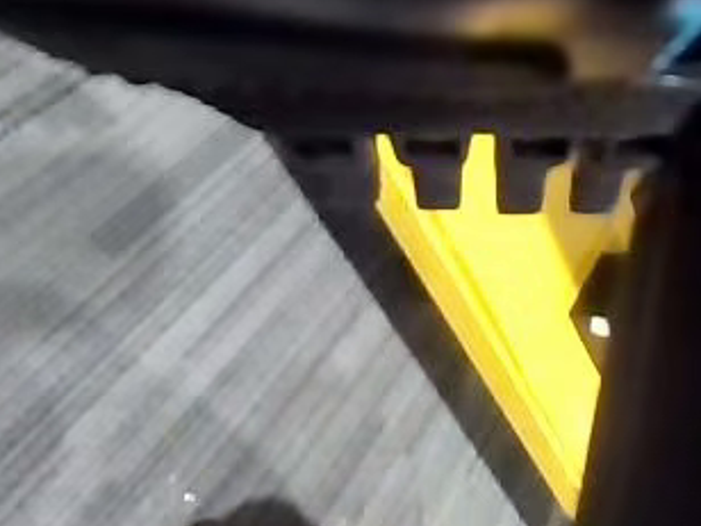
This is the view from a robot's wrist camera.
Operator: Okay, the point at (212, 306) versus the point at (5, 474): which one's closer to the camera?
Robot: The point at (5, 474)
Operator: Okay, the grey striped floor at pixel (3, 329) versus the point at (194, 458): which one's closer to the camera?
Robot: The grey striped floor at pixel (3, 329)
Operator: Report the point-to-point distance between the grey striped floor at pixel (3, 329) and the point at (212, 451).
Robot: 23.7 cm
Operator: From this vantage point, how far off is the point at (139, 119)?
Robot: 70.5 cm
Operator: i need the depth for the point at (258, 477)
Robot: 80.6 cm
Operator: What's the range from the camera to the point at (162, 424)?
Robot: 73.2 cm
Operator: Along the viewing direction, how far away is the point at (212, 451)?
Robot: 76.8 cm
